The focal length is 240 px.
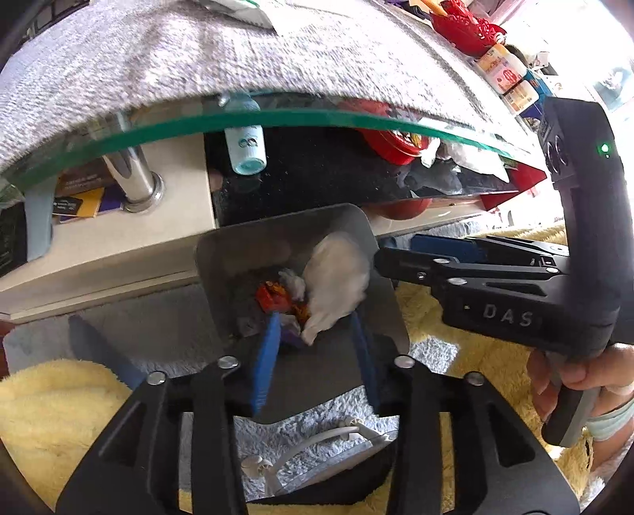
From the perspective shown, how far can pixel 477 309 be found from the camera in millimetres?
76

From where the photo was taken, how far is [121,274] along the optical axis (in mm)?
241

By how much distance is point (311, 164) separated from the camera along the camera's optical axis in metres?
0.303

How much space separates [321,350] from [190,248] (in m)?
0.173

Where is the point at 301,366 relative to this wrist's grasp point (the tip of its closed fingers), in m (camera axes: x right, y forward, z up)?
(-0.016, 0.085, -0.071)

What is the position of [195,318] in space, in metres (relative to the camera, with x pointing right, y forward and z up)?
(-0.215, 0.382, -0.112)

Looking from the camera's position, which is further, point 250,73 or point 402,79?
point 402,79

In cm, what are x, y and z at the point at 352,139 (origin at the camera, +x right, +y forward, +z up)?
(5.3, 34.2, 17.7)

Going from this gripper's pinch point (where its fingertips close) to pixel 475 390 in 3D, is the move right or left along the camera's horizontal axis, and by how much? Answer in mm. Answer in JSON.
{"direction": "right", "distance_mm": 48}

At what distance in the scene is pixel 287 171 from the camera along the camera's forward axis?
28.6cm

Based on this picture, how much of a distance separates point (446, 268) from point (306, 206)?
0.206m

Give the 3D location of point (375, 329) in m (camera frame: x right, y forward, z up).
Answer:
(0.061, 0.248, -0.080)

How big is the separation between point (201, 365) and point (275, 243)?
0.292 metres

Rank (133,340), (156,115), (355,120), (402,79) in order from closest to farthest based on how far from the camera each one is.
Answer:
(156,115)
(355,120)
(402,79)
(133,340)

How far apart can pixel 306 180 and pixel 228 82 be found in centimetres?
21.2

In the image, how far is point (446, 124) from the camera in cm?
14.4

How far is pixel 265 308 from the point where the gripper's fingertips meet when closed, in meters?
0.101

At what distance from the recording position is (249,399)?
0.059 metres

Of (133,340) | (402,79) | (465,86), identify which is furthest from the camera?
(133,340)

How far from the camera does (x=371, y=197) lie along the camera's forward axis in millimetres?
326

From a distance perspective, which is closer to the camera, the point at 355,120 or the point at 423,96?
the point at 355,120

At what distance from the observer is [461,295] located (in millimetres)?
80

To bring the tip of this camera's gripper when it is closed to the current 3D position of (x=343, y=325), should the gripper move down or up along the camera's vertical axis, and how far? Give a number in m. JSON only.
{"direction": "down", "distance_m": 0.037}

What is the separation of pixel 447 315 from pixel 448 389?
0.105 feet

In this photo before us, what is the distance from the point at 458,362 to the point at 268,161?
0.345 m

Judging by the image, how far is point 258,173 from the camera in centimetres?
27.1

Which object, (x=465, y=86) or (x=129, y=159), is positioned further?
(x=465, y=86)
